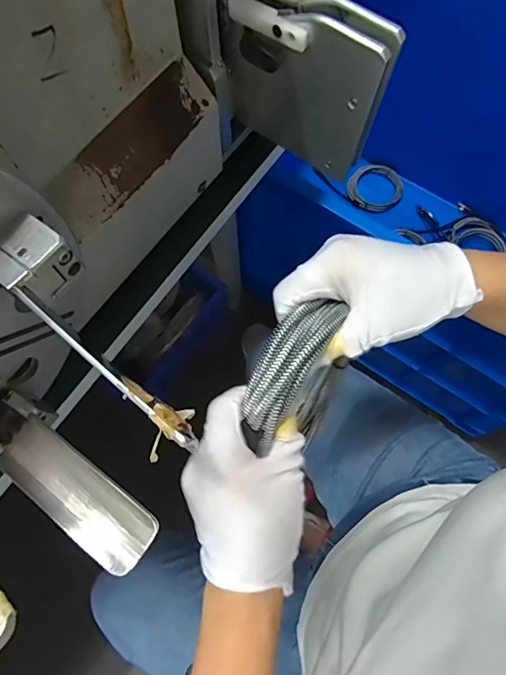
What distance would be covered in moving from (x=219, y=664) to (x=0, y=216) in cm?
26.1

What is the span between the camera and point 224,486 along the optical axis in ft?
0.741

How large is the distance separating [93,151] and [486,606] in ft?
1.092

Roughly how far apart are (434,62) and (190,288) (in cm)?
74.2

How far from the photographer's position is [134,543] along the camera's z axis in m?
0.218

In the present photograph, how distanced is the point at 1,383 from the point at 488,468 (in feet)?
1.620

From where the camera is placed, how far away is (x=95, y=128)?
269mm

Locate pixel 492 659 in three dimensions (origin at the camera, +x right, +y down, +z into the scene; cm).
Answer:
(10.0, 13.4, 17.5)

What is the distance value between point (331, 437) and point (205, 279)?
565 mm

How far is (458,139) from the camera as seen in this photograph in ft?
3.437

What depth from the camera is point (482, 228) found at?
1.077 m

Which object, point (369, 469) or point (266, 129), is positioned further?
point (369, 469)

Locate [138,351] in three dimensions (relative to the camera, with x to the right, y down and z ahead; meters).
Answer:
(-0.273, 0.034, 0.997)

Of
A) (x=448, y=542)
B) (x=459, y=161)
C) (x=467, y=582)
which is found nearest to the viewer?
(x=467, y=582)

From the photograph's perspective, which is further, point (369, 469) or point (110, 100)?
point (369, 469)

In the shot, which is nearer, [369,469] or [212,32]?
[212,32]

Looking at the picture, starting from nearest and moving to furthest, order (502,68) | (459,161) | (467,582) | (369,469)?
(467,582), (369,469), (502,68), (459,161)

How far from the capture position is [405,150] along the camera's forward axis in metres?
1.151

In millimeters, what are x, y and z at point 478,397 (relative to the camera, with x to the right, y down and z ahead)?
(441, 118, 819)

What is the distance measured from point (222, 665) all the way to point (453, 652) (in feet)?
0.416

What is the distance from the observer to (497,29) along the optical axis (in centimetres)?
78.9

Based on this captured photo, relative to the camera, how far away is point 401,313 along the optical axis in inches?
9.40

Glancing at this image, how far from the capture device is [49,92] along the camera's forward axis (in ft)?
0.753
